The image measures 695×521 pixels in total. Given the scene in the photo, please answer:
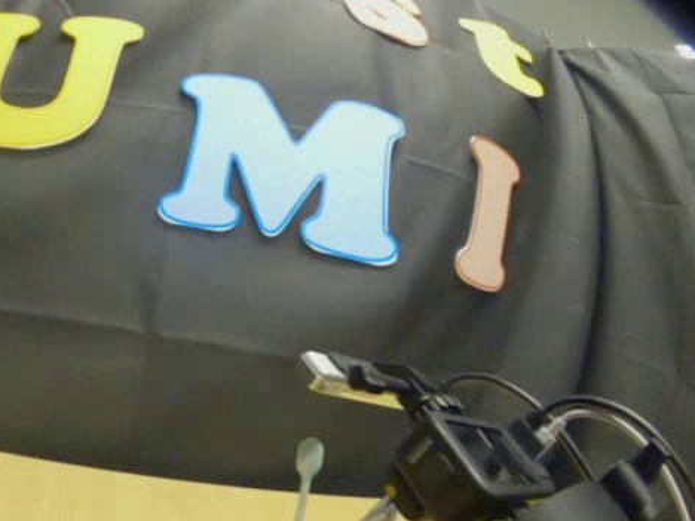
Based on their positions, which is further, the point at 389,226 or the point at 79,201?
the point at 389,226

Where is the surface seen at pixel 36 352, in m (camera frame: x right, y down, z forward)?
(-0.454, 0.145, 0.567)

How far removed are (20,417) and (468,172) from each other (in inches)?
39.23

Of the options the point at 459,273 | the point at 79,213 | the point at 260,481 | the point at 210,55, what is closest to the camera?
the point at 79,213

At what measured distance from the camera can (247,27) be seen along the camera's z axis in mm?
838

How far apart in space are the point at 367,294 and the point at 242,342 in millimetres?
240

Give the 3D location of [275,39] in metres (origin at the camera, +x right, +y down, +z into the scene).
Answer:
(-0.077, -0.504, 0.856)

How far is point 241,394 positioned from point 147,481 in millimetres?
244

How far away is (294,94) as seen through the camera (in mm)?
842

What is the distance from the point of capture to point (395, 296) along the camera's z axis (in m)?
0.849

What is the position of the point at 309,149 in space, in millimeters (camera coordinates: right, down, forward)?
(-50, -221, 824)

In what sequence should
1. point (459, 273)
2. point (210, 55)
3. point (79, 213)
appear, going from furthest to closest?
1. point (459, 273)
2. point (210, 55)
3. point (79, 213)

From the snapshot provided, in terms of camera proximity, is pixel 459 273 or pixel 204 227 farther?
pixel 459 273

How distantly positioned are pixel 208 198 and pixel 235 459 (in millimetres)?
487

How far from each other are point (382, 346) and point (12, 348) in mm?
618

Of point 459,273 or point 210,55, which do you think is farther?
point 459,273

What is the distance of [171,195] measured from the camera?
71.0 cm

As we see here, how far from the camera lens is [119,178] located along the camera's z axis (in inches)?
26.60

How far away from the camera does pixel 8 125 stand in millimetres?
617

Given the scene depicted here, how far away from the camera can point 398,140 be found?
0.909 metres

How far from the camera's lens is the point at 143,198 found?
687mm

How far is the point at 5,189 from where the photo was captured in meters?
0.586

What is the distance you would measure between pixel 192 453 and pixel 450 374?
1.703 ft
